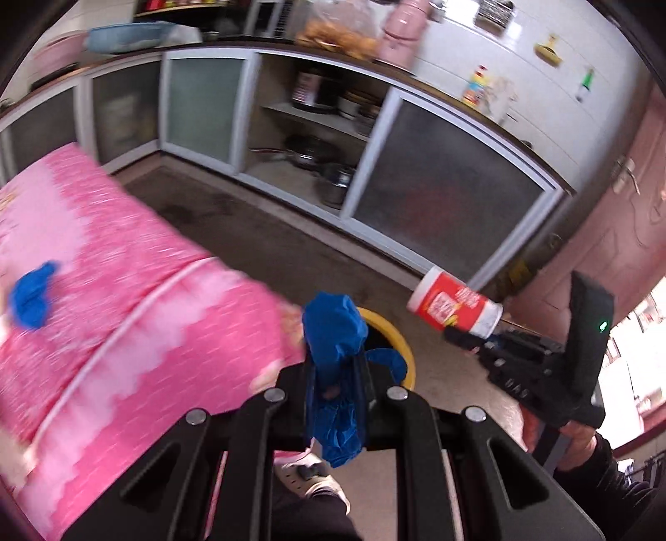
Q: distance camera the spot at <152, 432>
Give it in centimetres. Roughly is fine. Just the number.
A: 12
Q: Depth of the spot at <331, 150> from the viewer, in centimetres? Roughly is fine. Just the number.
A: 125
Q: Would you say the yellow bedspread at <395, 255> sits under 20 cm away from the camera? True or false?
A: Not in this picture.
